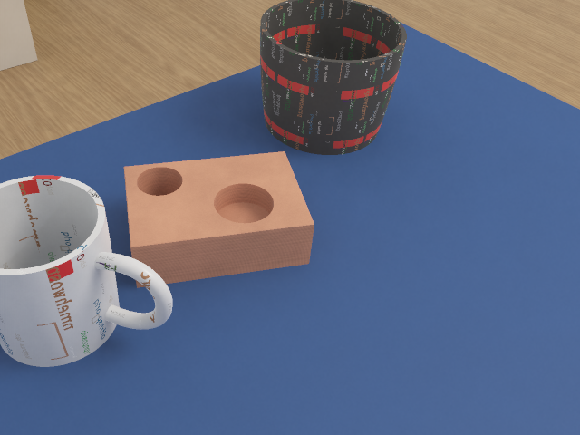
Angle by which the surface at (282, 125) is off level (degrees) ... 83°
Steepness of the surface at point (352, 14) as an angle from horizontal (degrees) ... 89°
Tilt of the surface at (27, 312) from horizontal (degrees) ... 89°
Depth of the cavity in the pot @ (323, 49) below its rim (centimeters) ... 9.2cm
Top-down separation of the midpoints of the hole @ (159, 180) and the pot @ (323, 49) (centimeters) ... 19.9cm
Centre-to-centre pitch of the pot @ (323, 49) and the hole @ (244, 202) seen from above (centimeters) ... 18.4cm
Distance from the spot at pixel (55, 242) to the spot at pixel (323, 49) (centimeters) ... 32.7cm
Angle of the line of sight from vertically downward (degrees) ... 47°
